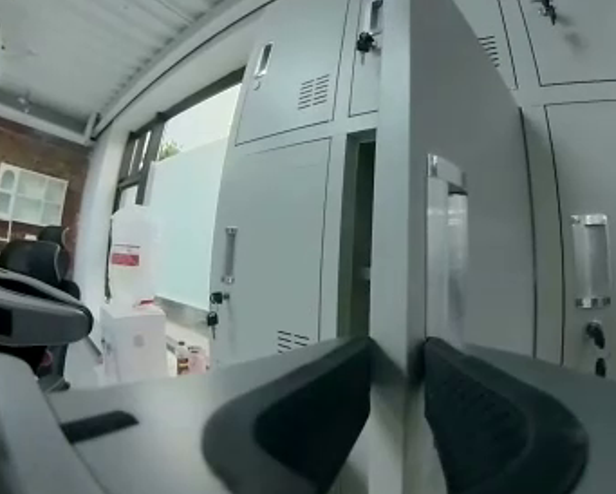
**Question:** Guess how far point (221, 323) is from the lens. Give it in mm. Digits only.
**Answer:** 571

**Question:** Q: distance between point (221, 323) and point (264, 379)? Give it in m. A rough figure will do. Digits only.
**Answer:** 0.53

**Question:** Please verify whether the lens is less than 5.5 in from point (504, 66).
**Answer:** no

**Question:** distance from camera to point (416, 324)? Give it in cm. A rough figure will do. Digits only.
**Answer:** 11

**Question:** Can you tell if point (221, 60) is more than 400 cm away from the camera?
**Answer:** no

